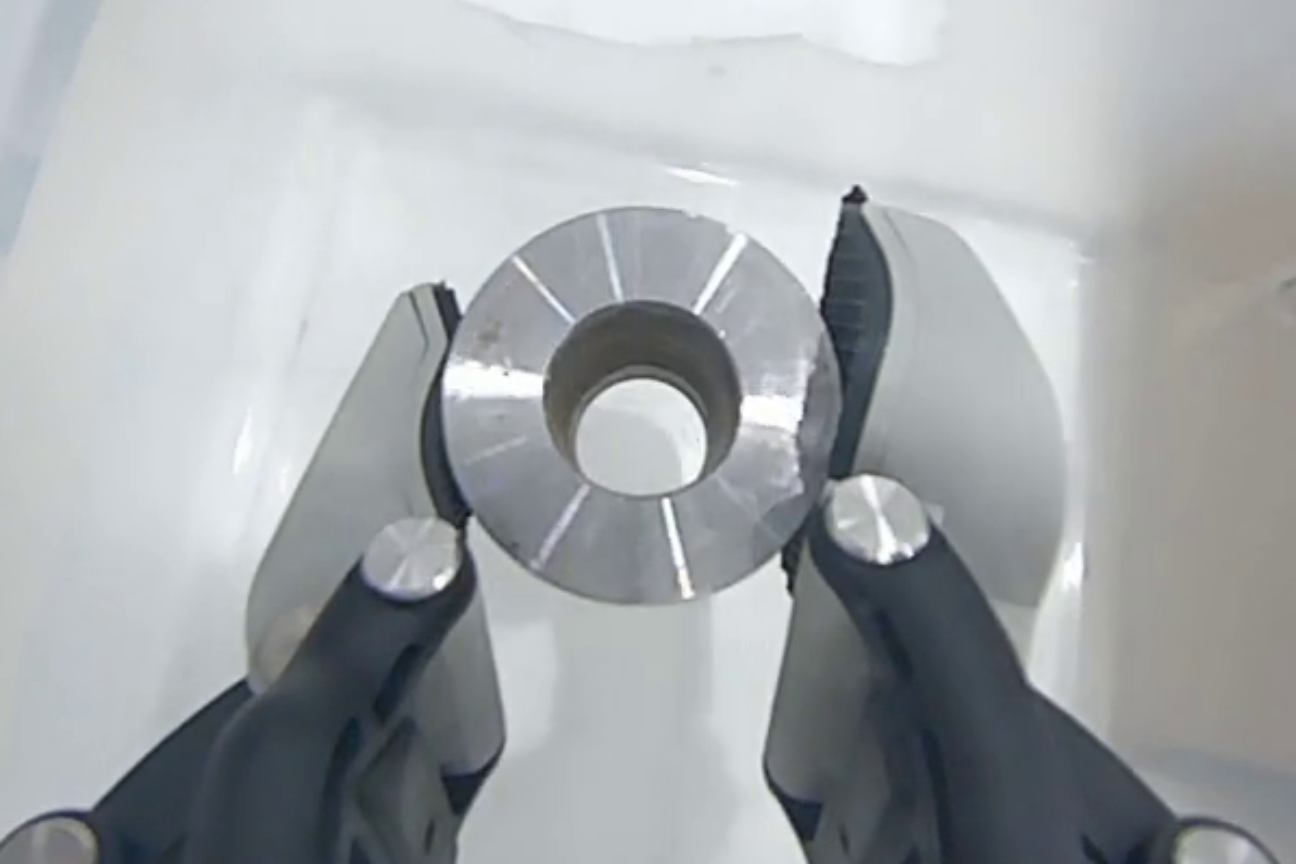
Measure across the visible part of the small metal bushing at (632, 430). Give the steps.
Physical span: about 4.2 cm
Edges: (599, 597), (676, 212)
Span in the image = sqrt((676 - 599)^2 + (597 - 212)^2) = 393 px
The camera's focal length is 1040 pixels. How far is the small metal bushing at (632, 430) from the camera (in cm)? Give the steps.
Depth = focal length * physical span / span in the image = 1040 * 4.2 / 393 = 11.1 cm
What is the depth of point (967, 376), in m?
0.10
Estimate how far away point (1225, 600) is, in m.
0.17
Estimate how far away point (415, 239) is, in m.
0.21
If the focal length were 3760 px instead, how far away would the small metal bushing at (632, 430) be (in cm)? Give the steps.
Depth = focal length * physical span / span in the image = 3760 * 4.2 / 393 = 40.2 cm
